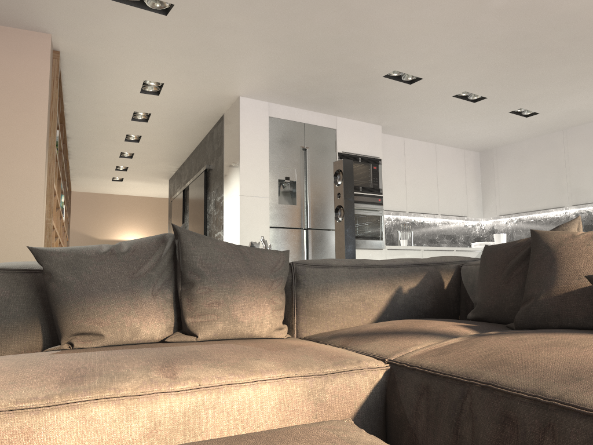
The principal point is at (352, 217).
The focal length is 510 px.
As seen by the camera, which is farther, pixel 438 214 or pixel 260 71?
pixel 438 214

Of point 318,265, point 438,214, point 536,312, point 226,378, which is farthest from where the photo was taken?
point 438,214

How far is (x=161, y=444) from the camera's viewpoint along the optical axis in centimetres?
106

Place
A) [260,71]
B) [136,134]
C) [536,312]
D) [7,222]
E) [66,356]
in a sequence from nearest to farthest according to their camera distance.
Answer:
1. [66,356]
2. [536,312]
3. [7,222]
4. [260,71]
5. [136,134]

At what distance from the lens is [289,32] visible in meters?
3.92

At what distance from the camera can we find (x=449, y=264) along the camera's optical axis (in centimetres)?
241

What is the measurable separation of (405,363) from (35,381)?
32.9 inches

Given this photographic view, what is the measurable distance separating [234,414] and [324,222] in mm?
4560

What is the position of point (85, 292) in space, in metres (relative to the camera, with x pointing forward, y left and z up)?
(1.51, 0.79, -0.22)

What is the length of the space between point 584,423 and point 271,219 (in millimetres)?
4659

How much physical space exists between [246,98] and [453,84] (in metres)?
2.11

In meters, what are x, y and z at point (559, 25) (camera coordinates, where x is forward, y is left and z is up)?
(3.93, -1.59, 1.48)

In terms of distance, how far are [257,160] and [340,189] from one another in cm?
265

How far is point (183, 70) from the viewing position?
4.57m

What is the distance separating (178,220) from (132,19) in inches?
188

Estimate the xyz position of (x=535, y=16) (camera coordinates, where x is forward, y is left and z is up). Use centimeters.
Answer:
(378, -136, 149)

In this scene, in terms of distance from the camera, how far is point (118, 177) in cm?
897

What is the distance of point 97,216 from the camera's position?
10.4 m

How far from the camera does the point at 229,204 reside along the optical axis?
545 centimetres

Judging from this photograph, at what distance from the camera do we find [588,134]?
6.49 m

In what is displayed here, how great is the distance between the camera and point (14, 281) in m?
1.61

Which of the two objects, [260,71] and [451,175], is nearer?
[260,71]
